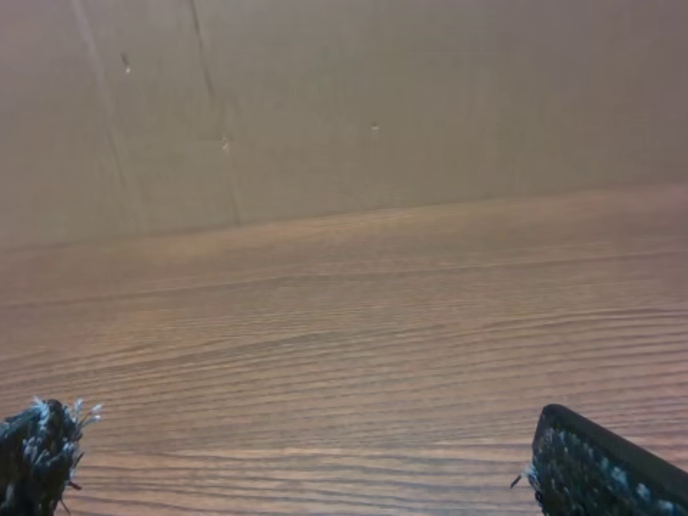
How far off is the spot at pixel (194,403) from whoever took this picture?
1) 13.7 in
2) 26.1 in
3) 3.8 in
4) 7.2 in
1

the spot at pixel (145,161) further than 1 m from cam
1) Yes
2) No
2

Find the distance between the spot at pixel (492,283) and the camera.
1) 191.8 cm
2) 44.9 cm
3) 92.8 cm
2

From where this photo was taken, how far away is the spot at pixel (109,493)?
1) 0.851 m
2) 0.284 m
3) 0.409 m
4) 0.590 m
2

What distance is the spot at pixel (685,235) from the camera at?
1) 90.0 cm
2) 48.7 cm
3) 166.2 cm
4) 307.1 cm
2

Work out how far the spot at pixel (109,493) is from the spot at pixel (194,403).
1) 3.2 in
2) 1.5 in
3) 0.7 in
1

